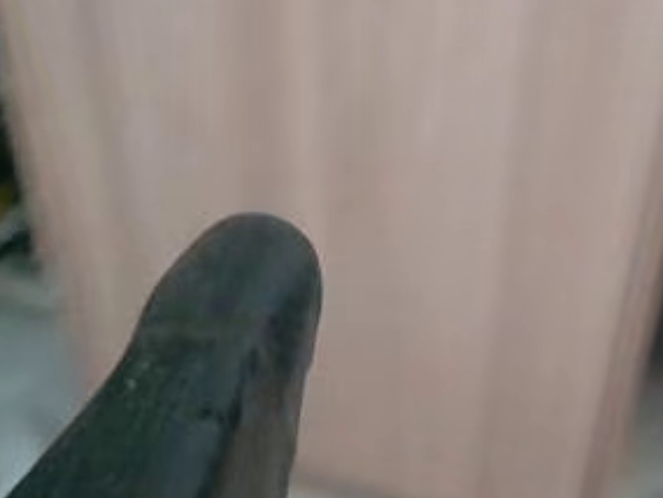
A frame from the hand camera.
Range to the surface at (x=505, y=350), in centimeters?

80.9 cm

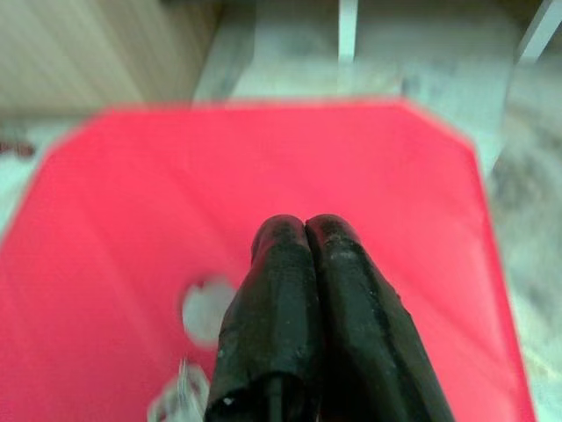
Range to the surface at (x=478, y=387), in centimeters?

12.5 cm

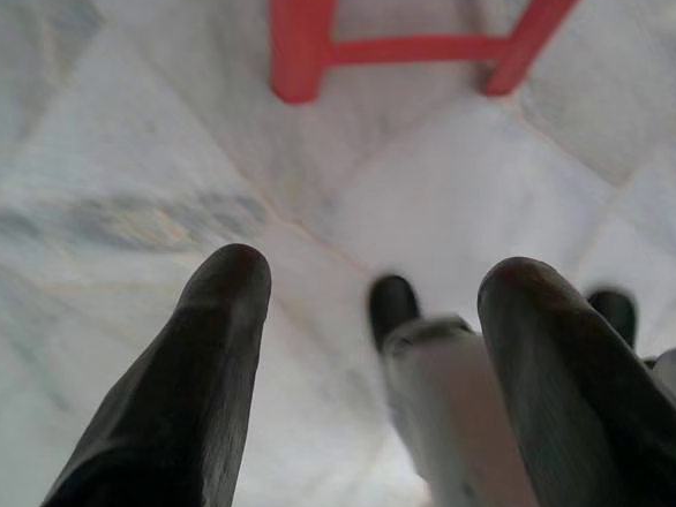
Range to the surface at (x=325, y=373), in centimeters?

63.1 cm

